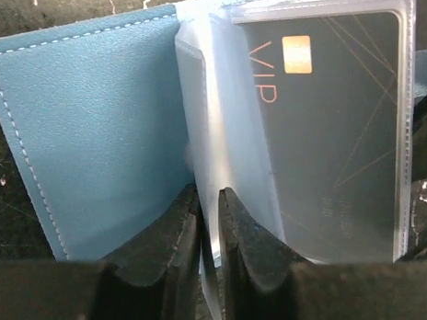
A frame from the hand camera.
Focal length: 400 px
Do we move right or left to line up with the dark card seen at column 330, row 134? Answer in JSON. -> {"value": "right"}
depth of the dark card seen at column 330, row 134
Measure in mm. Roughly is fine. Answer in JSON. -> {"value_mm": 126}
